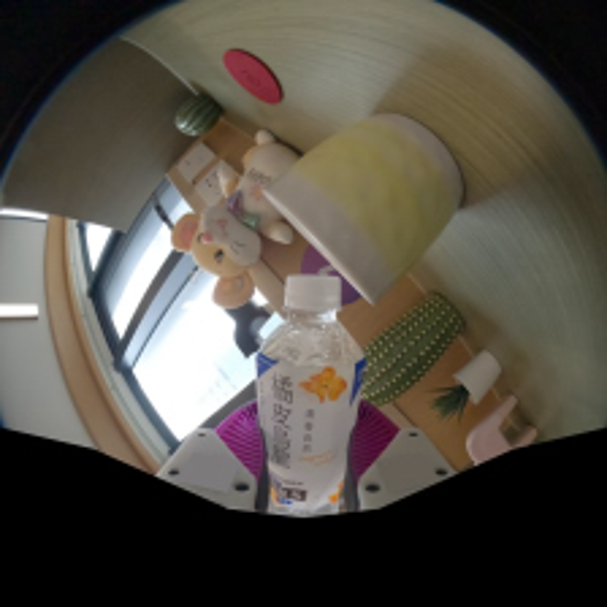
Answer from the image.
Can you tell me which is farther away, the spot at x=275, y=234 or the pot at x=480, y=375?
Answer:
spot at x=275, y=234
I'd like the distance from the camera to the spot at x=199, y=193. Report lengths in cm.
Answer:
42.7
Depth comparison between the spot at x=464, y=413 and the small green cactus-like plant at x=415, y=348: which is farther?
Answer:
spot at x=464, y=413
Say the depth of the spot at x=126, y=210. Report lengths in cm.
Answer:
44.4
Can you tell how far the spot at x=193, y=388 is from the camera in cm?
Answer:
117.0
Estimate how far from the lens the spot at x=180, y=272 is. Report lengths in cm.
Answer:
112.2
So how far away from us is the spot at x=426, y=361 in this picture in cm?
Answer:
26.5
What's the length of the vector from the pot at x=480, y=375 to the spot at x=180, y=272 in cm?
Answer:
127.9
